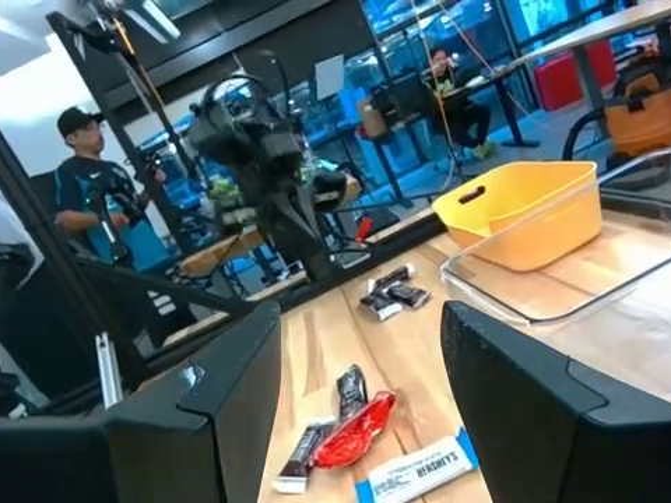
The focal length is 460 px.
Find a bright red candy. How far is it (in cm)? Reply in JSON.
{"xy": [343, 447], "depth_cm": 36.7}
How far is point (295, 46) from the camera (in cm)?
412.0
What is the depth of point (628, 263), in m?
0.449
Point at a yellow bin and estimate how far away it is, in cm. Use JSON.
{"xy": [495, 200], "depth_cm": 67.8}
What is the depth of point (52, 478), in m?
0.036
